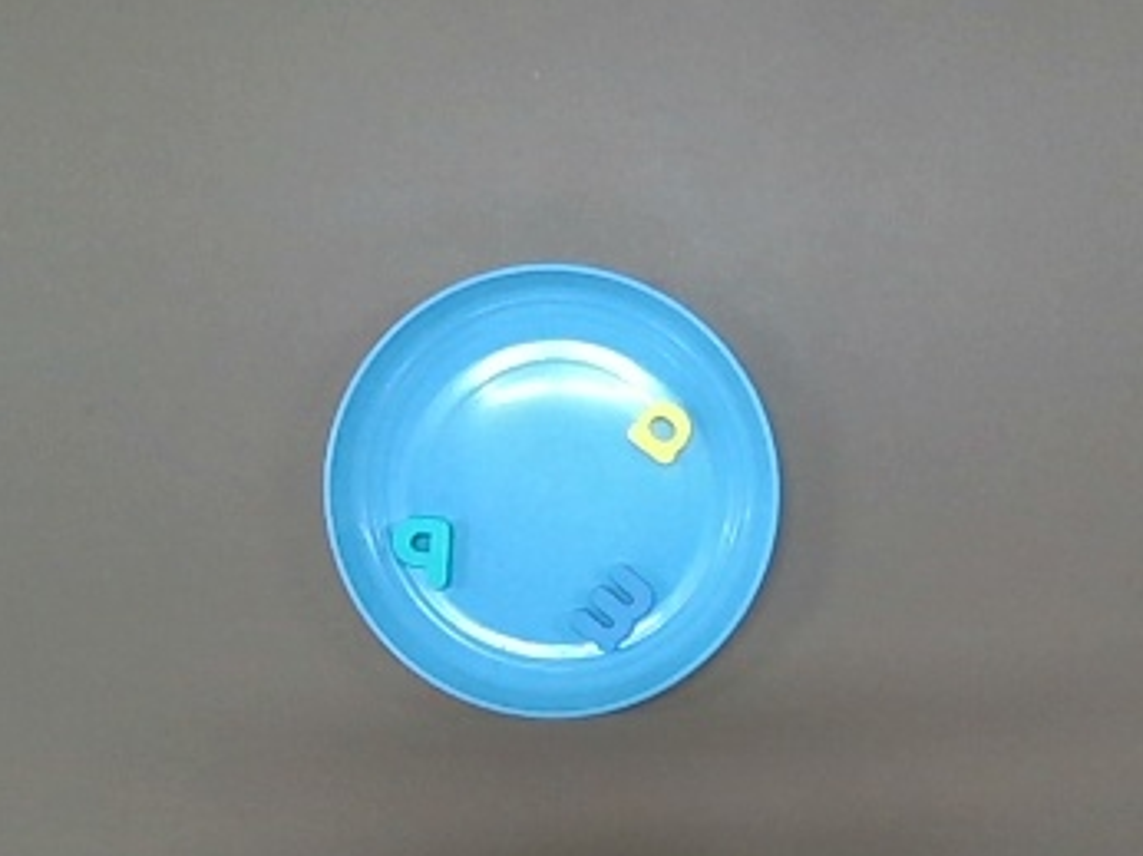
Input: Tell me if the blue plate is wider than 7.9cm. Write 1 for yes and 0 for no.
Output: 1
Input: the depth at the blue plate? Use a full sentence.
Output: In this image, the depth of the blue plate is roughly 57.4cm.
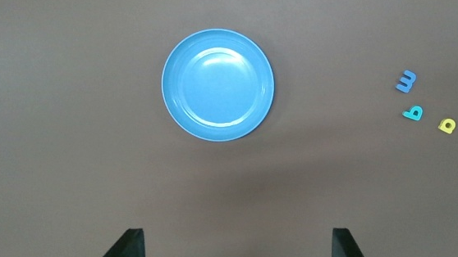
Input: the depth at the blue plate? Use a full sentence.
Output: In this image, the depth of the blue plate is roughly 57.1cm.
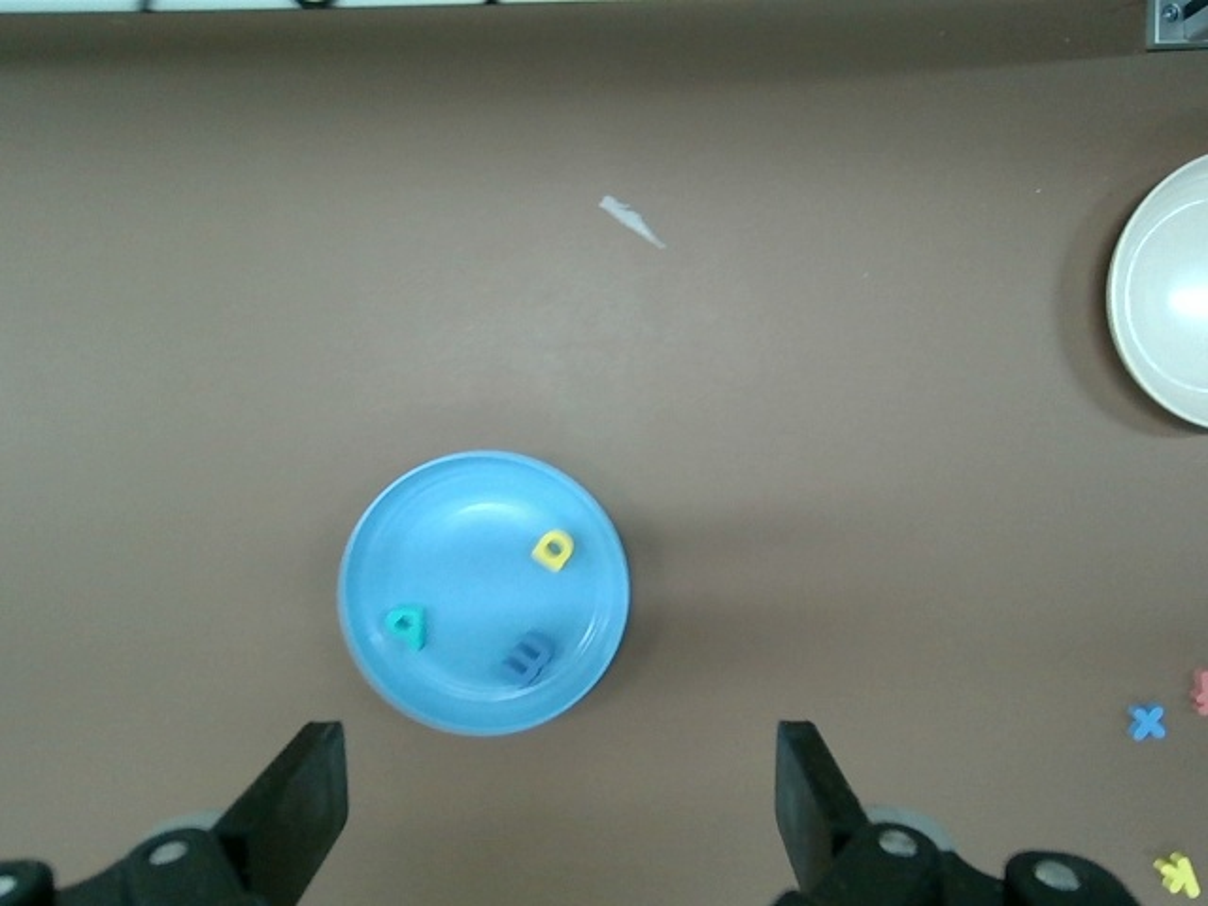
Input: the depth at the blue plate? Use a full sentence.
Output: In this image, the depth of the blue plate is roughly 52.4cm.
